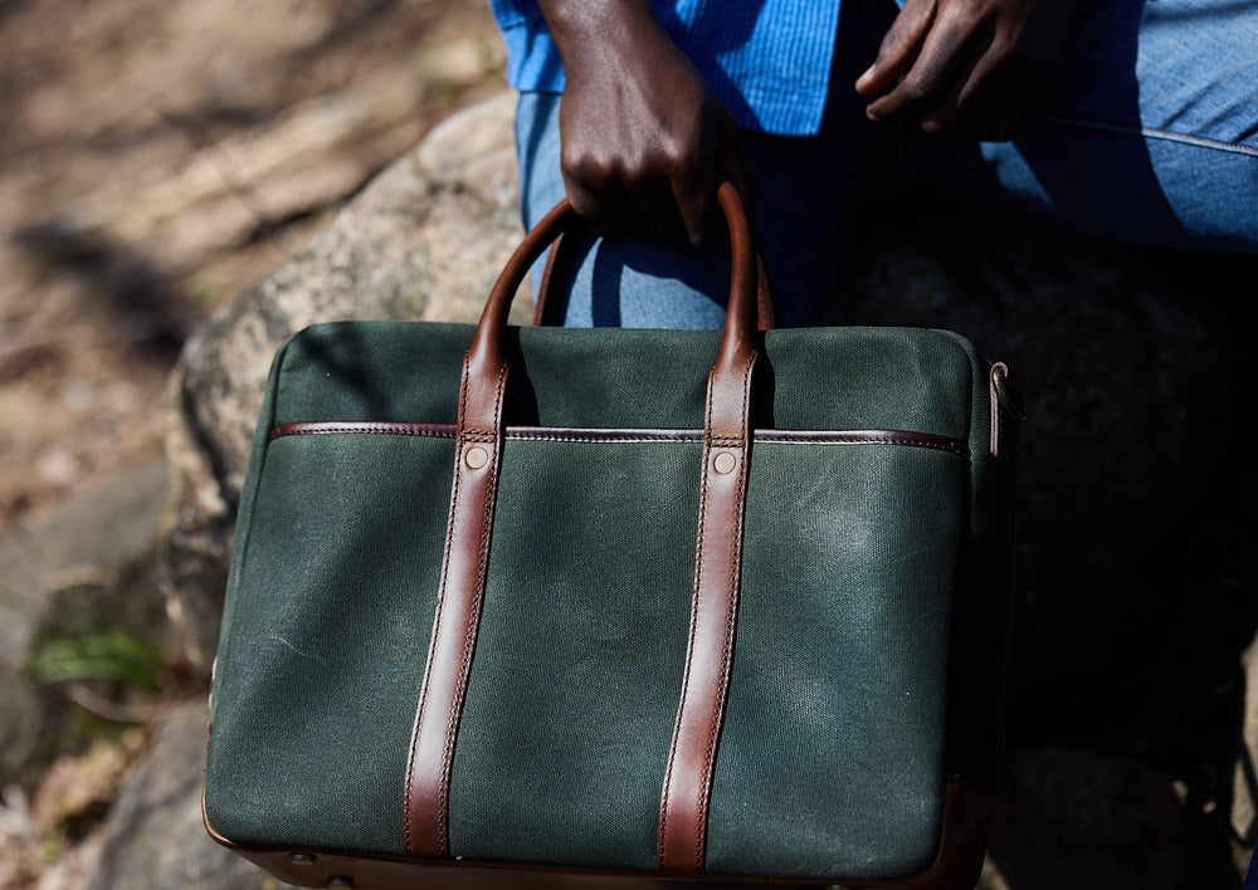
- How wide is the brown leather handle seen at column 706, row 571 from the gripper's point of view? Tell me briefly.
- My estimate is 14.9 cm.
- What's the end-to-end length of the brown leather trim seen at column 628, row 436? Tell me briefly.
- 36.1 cm, roughly.
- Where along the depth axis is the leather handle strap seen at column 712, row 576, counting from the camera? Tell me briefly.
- Roughly 78.7 cm.
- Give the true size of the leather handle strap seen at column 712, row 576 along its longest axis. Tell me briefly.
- I'd say 34.3 cm.
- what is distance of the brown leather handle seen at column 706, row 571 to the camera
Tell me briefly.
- It's roughly 78.8 cm from the lens.
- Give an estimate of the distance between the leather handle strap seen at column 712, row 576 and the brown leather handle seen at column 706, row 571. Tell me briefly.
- I get 0.4 cm.
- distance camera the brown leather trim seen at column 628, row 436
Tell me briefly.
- The camera is 81.4 cm from the brown leather trim seen at column 628, row 436.
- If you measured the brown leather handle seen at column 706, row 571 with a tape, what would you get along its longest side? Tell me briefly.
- 36.8 cm end to end.
